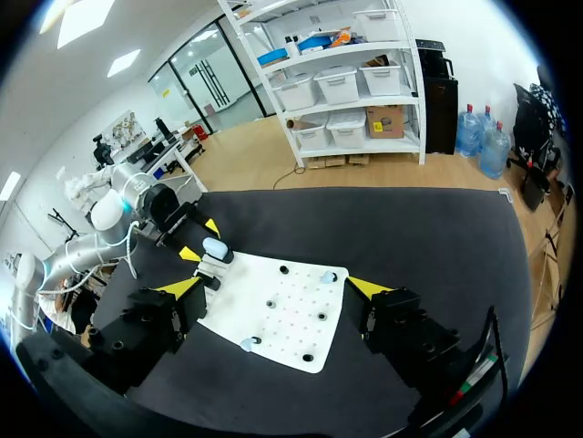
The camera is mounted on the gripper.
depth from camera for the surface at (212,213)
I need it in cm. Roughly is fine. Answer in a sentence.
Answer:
Judging by eye, the surface at (212,213) is 50 cm from the camera.
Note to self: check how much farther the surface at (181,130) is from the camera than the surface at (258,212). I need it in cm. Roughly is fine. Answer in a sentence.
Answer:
In this image, the surface at (181,130) is behind the surface at (258,212) by roughly 338 cm.
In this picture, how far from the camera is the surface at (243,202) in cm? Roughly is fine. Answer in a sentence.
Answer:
Judging by eye, the surface at (243,202) is 49 cm from the camera.
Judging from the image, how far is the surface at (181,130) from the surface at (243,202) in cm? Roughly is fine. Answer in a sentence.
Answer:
The direct distance between the surface at (181,130) and the surface at (243,202) works out to 443 cm.
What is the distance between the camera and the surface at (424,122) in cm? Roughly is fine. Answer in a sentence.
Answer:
Measured from the camera, the surface at (424,122) is 100 cm away.
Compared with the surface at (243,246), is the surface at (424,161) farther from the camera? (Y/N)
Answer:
Y
